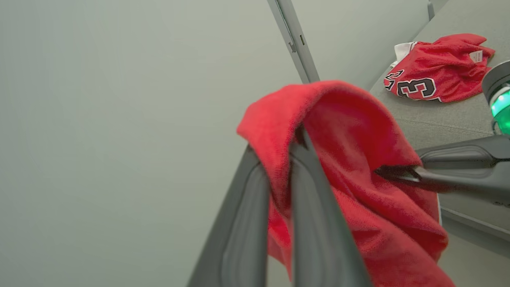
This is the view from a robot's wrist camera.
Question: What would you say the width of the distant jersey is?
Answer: 13.2 cm

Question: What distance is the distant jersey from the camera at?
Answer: 49.8 cm

